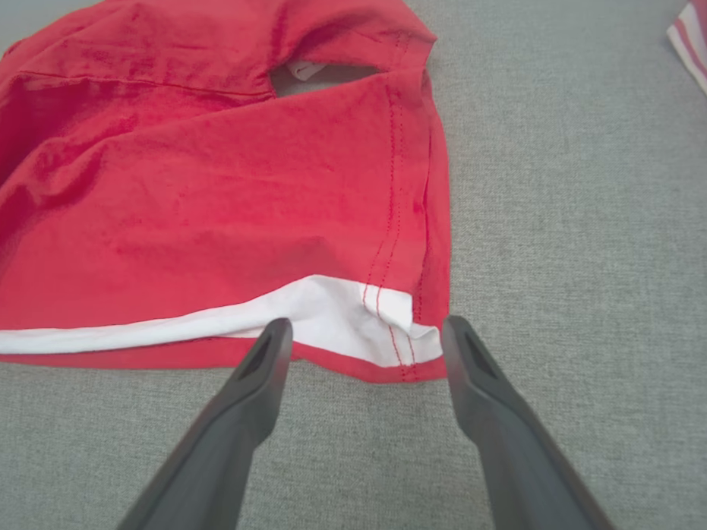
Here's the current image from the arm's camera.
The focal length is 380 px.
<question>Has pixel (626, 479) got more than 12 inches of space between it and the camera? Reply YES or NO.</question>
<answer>NO</answer>
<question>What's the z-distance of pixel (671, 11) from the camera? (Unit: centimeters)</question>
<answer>18.6 centimeters</answer>
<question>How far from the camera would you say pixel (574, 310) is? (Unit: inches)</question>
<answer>5.7 inches</answer>
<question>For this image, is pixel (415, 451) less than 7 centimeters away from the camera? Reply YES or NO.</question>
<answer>NO</answer>
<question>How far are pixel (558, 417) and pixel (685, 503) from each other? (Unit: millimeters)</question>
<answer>47 millimeters</answer>
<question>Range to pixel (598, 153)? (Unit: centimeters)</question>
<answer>16.7 centimeters</answer>
